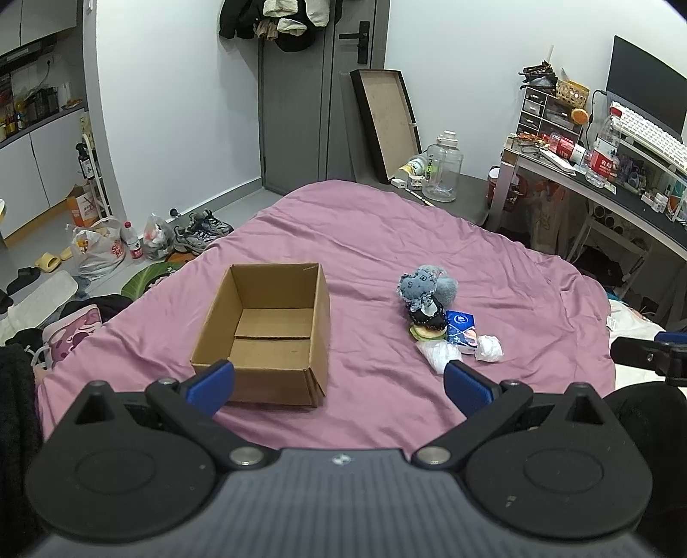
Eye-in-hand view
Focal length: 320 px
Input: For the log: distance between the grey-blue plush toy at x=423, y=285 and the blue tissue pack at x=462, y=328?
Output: The Euclidean distance from the grey-blue plush toy at x=423, y=285 to the blue tissue pack at x=462, y=328 measures 0.095 metres.
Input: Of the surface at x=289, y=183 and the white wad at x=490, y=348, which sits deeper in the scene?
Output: Of the two, the surface at x=289, y=183 and the white wad at x=490, y=348, the farther is the surface at x=289, y=183.
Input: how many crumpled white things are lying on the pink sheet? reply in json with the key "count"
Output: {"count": 2}
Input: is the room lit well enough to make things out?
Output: yes, the room is brightly and fairly evenly lit.
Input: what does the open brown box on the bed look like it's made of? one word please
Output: cardboard
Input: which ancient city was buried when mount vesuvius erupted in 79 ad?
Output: pompeii was buried by the eruption, along with nearby towns like herculaneum.
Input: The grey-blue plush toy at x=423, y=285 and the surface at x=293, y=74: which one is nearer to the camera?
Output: Between the grey-blue plush toy at x=423, y=285 and the surface at x=293, y=74, the one closer to the camera is the grey-blue plush toy at x=423, y=285.
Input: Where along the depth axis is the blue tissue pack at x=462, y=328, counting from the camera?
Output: Measured from the camera, the blue tissue pack at x=462, y=328 is 0.478 metres away.
